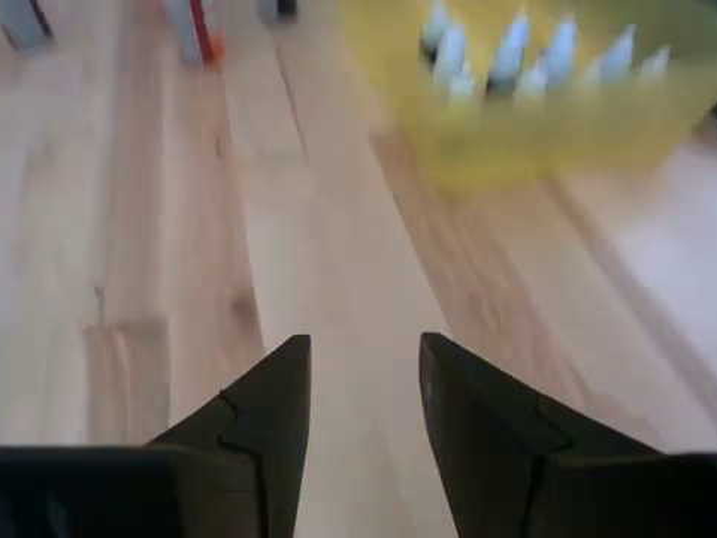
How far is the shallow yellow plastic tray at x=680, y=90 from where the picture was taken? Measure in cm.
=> About 27.0 centimetres
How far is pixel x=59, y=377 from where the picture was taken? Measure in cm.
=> About 20.7 centimetres
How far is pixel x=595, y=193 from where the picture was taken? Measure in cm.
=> About 29.2 centimetres
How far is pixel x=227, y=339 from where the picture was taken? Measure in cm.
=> About 22.3 centimetres
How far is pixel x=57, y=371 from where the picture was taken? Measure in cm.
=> About 20.9 centimetres
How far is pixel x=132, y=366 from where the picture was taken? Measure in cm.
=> About 21.2 centimetres
